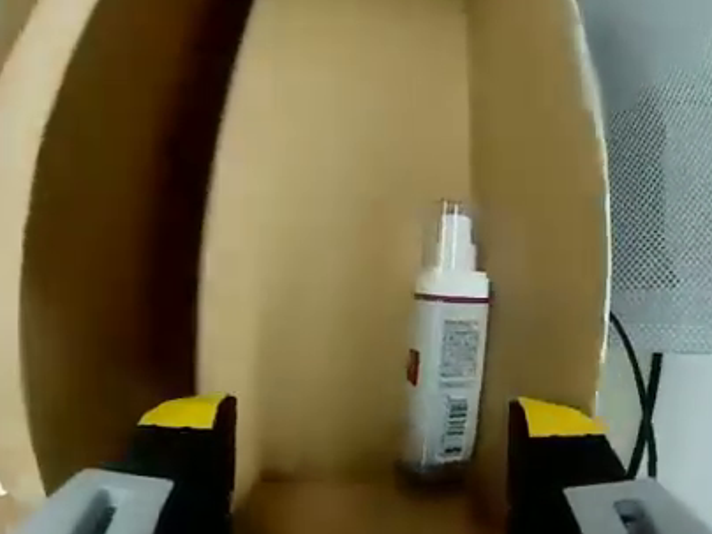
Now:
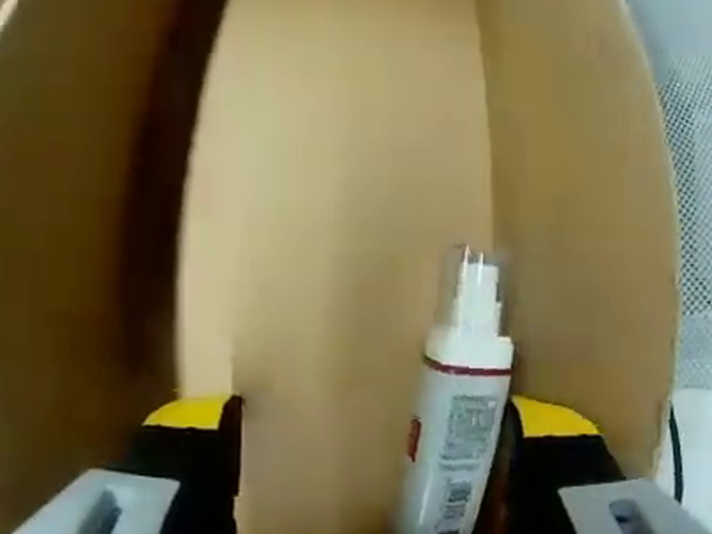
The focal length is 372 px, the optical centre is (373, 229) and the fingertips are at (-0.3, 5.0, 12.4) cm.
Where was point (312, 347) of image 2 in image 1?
[323, 297]
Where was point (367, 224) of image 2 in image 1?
[366, 188]
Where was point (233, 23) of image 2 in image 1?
[260, 20]
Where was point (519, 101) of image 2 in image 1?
[495, 90]
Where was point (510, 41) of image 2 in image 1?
[491, 42]
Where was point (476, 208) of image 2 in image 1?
[457, 175]
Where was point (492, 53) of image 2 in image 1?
[477, 52]
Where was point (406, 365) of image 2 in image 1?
[400, 306]
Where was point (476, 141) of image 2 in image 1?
[459, 123]
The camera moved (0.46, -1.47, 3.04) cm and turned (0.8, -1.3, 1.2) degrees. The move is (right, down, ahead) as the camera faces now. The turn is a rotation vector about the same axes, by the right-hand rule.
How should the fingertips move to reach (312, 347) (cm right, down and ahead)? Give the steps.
Same point in image 1: (323, 297)
Lens distortion: too large to triangulate
Depth by eye: about 12.8 cm
Right of the camera: about -2.2 cm
Down from the camera: about 4.2 cm
From the fingertips = (right, down, depth) - fingertips = (-2.2, 4.2, 12.8) - (-0.3, 5.0, 12.4) = (-1.9, -0.8, 0.4) cm
If I closed now, would that point be between the fingertips? yes
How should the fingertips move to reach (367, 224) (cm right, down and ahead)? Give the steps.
Same point in image 1: (366, 188)
Lens distortion: small
With the camera's turn undone = (366, 188) rotated by (-0.8, 1.3, -1.2) degrees = (374, 193)
Shift in y = 193 - 224 = -31 px
Pixels from centre = 193 - 229 = -36 px
Depth = (focal length * move down - pixels from centre * move ahead) / shift = (372 * (-1.47) - (-36) * 3.04) / (-31) = (-546.84 - (-109.44)) / (-31) = -437.4 / (-31) = 14.1 cm
Right of the camera = (x - centre x) * depth / focal length = (367 - 373) * 14.1 / 372 = -0.2 cm
Down from the camera = (y - centre y) * depth / focal length = (224 - 229) * 14.1 / 372 = -0.2 cm
From the fingertips = (right, down, depth) - fingertips = (-0.2, -0.2, 14.1) - (-0.3, 5.0, 12.4) = (0.1, -5.2, 1.7) cm
If I closed now, would that point be between the fingertips? no
